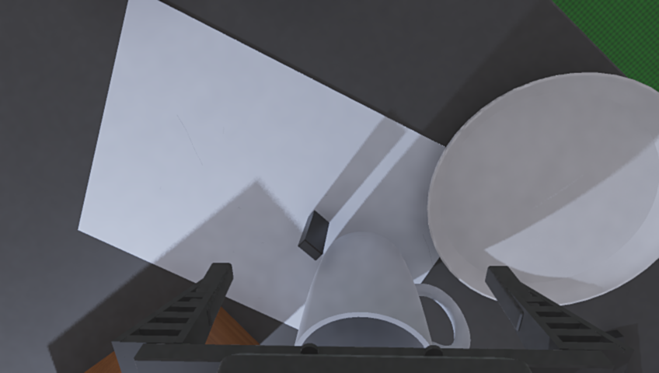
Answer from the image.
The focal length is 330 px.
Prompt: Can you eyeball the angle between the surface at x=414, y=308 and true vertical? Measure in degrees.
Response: 1 deg

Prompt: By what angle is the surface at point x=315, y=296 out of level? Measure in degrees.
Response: 89 deg

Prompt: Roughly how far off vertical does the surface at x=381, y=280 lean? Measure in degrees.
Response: 1 deg

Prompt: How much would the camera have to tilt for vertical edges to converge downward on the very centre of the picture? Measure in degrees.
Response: 20 deg

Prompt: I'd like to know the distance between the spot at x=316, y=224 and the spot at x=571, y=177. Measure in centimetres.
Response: 19.6 cm

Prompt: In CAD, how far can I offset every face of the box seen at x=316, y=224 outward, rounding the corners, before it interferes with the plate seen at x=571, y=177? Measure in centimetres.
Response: 7.9 cm

